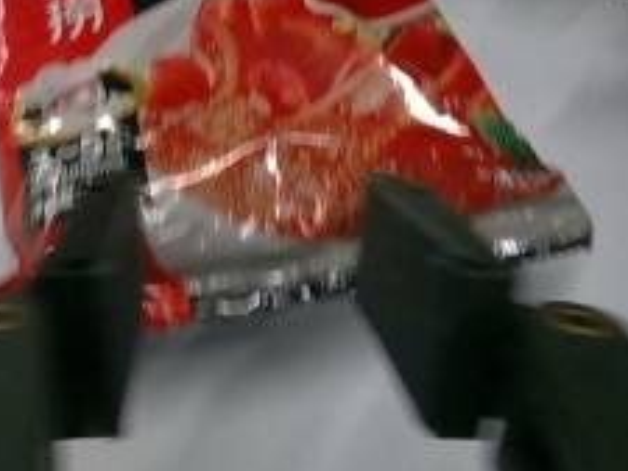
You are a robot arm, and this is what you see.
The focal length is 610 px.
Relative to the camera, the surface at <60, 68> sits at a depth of 17cm.
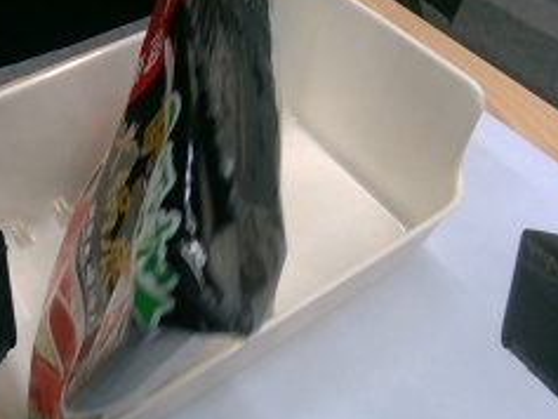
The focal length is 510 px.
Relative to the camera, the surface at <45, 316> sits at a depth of 18cm.
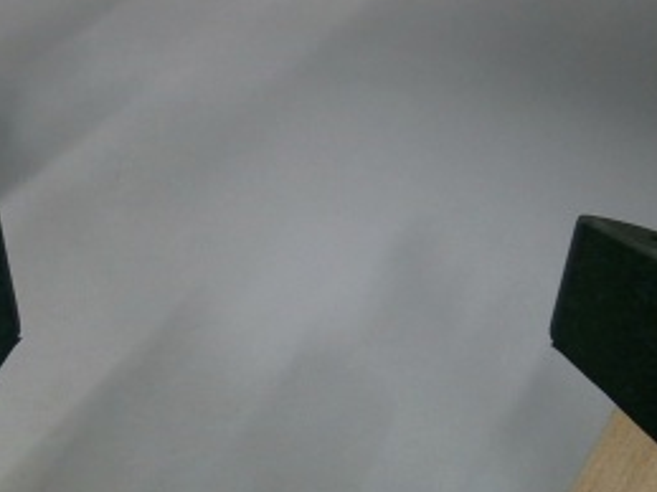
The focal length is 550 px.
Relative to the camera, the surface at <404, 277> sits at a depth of 15cm.
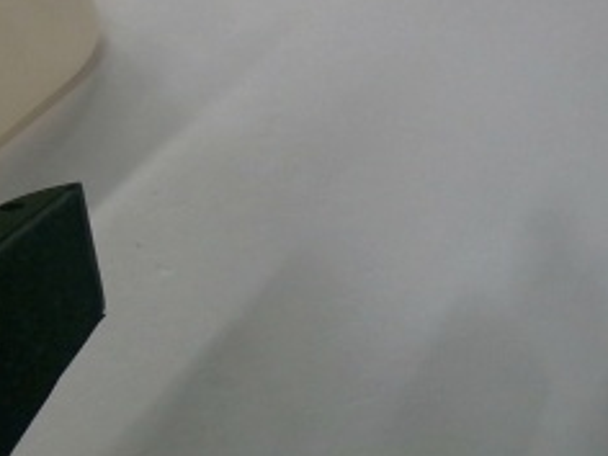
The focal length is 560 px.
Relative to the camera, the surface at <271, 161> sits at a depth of 15cm.
